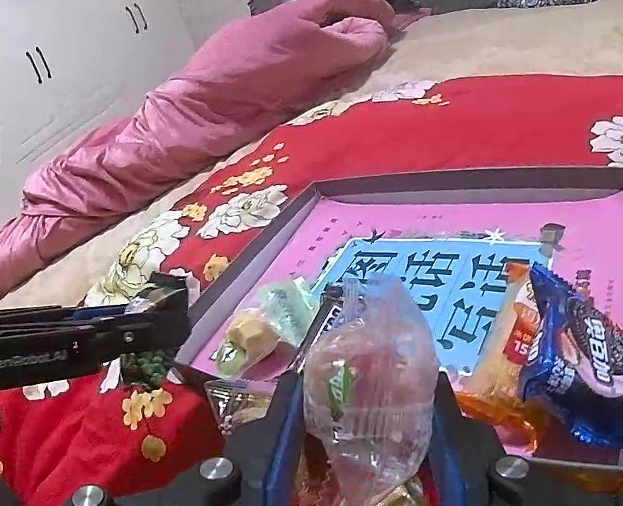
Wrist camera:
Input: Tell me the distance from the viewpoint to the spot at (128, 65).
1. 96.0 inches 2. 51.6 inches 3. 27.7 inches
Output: 1. 96.0 inches
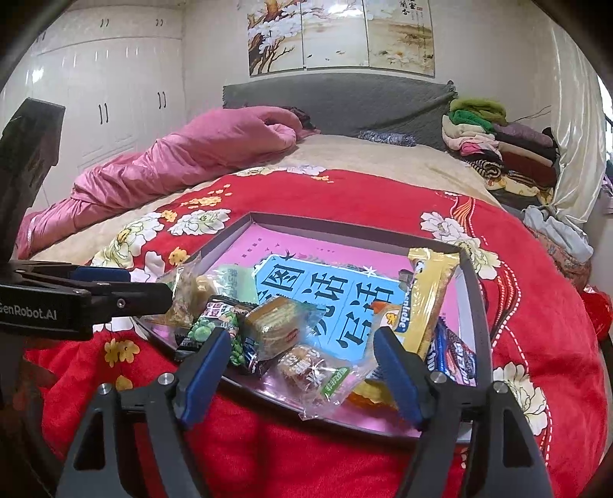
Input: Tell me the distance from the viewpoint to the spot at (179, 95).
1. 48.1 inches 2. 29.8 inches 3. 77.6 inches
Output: 3. 77.6 inches
